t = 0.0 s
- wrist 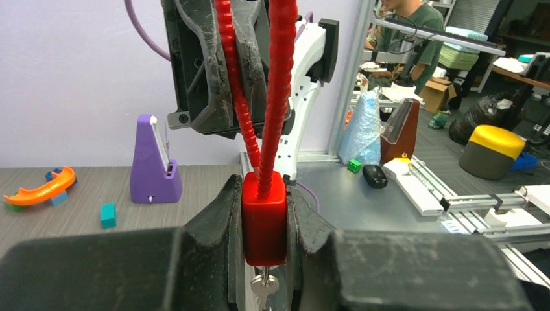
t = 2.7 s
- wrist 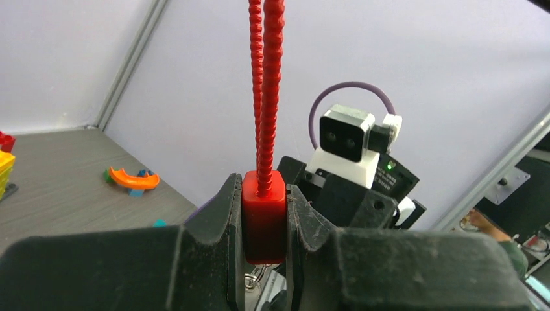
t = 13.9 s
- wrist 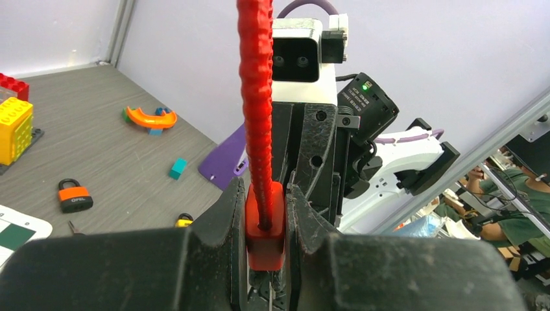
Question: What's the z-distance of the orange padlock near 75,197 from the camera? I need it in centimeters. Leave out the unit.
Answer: 49.3

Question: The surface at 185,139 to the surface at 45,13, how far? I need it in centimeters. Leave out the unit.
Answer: 42.2

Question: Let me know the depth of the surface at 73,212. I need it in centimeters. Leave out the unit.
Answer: 49.4

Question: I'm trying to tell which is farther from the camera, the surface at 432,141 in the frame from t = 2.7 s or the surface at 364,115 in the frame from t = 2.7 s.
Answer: surface at 432,141 in the frame from t = 2.7 s

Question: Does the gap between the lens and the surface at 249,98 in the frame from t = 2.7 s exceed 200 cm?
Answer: no

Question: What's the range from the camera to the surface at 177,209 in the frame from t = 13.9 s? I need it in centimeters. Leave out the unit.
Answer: 62.0

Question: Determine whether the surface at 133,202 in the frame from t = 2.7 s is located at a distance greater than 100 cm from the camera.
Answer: no

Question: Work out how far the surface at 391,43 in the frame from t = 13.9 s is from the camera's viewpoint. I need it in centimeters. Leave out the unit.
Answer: 67.7

